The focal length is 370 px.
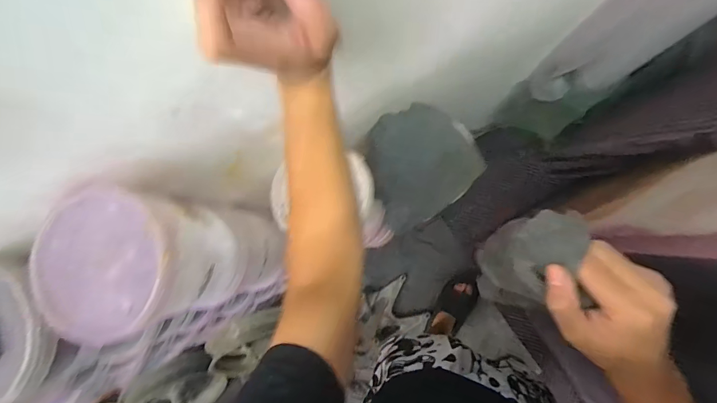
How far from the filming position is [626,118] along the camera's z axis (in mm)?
1020

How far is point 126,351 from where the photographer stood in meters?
0.557

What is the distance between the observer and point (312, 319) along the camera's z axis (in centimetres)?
37.1

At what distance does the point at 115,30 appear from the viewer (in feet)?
0.673

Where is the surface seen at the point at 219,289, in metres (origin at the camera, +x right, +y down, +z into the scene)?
(-0.186, 0.118, 0.491)

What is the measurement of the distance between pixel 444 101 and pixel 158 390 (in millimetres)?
1336

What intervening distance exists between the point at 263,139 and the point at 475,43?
0.474m

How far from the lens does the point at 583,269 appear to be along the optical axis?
288mm

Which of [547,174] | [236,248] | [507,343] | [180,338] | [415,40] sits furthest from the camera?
[507,343]

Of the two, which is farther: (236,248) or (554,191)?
(554,191)

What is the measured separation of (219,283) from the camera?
48.2 cm

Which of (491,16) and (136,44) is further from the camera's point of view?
(491,16)

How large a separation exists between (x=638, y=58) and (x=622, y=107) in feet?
0.709

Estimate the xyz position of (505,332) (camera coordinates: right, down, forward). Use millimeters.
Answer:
(534, 476, 1335)

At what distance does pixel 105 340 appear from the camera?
0.369m

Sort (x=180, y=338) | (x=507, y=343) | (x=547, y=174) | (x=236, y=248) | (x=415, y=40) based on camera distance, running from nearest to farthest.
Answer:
(x=236, y=248), (x=415, y=40), (x=180, y=338), (x=547, y=174), (x=507, y=343)

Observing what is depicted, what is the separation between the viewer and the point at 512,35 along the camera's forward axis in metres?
0.744

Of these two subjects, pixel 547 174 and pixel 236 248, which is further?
pixel 547 174

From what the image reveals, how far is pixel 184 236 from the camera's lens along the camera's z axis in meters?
0.396

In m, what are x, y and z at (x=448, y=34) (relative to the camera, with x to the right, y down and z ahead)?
(0.166, -0.307, 0.677)

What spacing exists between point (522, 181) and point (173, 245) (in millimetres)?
1105

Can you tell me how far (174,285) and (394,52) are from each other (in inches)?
19.57

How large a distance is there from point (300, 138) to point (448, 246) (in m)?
1.110
